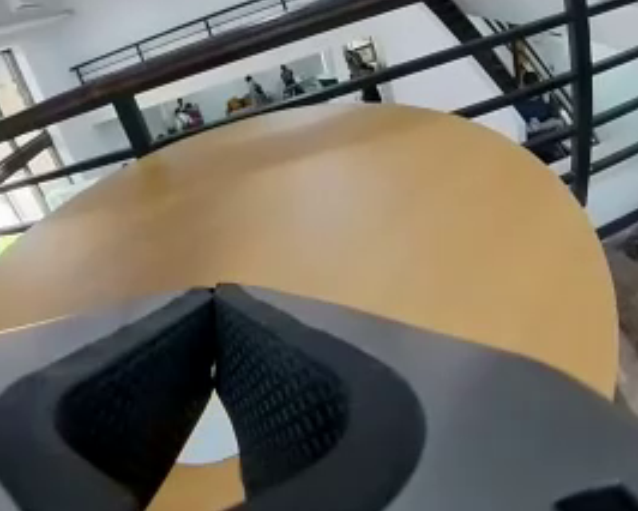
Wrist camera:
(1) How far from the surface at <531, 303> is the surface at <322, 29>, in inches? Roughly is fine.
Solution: 30 inches
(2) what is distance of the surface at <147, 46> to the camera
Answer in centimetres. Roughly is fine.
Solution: 541 centimetres
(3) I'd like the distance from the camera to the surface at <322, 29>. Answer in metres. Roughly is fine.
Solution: 0.79 metres
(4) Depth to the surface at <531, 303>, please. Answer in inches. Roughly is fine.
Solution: 14 inches
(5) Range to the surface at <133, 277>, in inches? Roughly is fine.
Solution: 20 inches
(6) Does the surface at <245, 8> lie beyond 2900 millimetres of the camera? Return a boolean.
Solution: True
